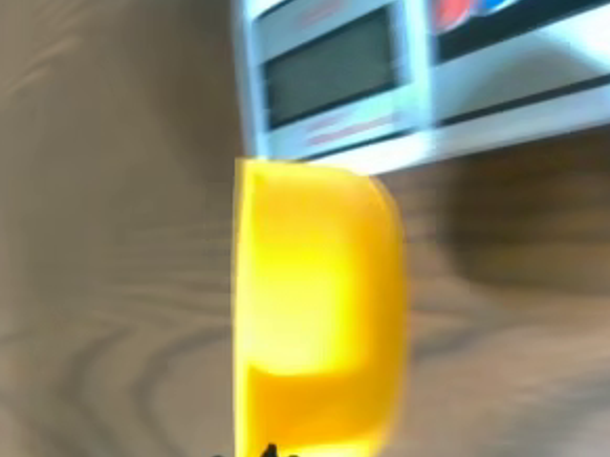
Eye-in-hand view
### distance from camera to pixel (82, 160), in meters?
0.414 meters.

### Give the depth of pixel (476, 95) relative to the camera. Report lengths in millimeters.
184 millimeters.

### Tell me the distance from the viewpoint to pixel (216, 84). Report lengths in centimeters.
30.5 centimeters.

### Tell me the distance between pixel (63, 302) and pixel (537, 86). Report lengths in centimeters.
33.8 centimeters.

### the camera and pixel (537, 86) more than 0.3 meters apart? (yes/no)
No.

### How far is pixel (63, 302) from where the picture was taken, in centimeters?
42.4 centimeters.

